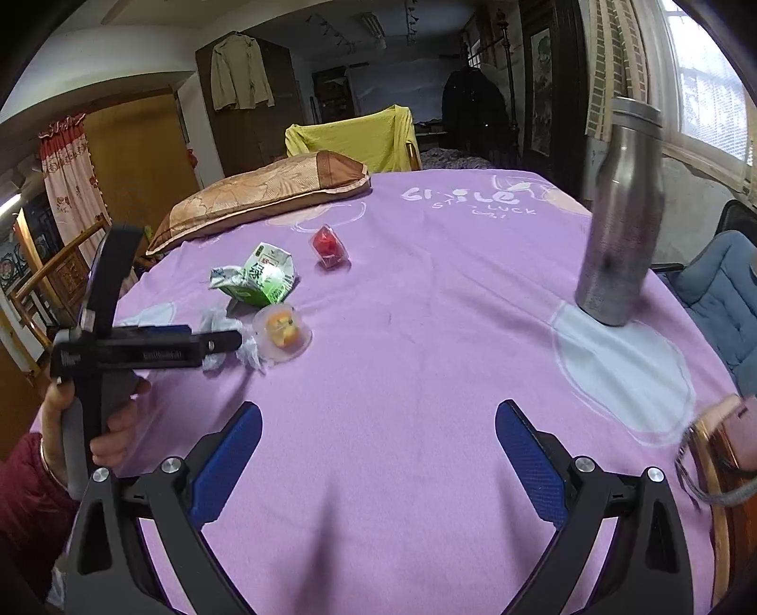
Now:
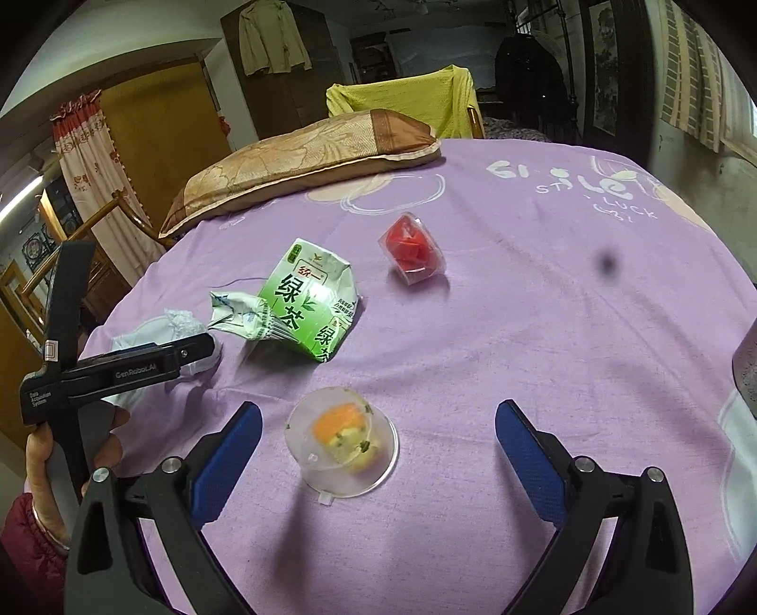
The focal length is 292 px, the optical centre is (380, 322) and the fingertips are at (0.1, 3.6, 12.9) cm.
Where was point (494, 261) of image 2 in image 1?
[382, 250]
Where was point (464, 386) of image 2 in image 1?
[347, 305]
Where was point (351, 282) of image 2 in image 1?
[292, 264]
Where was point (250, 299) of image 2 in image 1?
[236, 267]
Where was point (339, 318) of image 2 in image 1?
[285, 284]
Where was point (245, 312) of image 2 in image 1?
[232, 275]
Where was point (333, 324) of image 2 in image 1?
[281, 288]
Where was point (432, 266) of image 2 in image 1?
[339, 254]
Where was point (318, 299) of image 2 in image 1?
[272, 276]
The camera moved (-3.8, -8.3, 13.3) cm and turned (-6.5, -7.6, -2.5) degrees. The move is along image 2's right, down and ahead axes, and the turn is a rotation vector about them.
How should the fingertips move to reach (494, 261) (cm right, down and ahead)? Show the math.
Match in image 1: (382, 250)
Lens distortion: too large to triangulate
Depth by eye: about 21.9 cm
Right of the camera: about 9.2 cm
Down from the camera: about -4.9 cm
Offset = (right, down, depth) - fingertips = (9.2, -4.9, 21.9) - (0.1, 3.6, 12.9) = (9.1, -8.5, 9.0) cm
Between the fingers? no
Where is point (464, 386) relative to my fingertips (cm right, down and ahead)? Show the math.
Match in image 1: (347, 305)
Lens distortion: small
Without the rotation = (347, 305) rotated by (6.5, 7.6, 2.5) degrees = (387, 271)
Parallax in y = 271 - 386 = -115 px
Pixels from centre = 271 - 322 = -51 px
Depth = (focal length * move down - pixels from centre * move ahead) / parallax = (292 * (-8.3) - (-51) * 13.3) / (-115) = (-2423.6 - (-678.3)) / (-115) = -1745.3 / (-115) = 15.2 cm
Right of the camera: about 4.6 cm
Down from the camera: about 3.5 cm
Offset = (right, down, depth) - fingertips = (4.6, 3.5, 15.2) - (0.1, 3.6, 12.9) = (4.5, -0.1, 2.3) cm
Between the fingers? no
